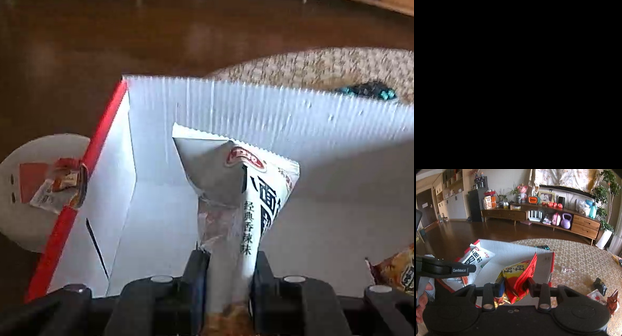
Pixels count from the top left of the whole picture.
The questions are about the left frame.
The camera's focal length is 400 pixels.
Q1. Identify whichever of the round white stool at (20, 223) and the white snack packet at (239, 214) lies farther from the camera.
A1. the round white stool

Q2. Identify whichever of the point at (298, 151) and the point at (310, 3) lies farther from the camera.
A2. the point at (310, 3)

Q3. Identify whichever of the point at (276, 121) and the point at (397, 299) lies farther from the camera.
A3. the point at (276, 121)

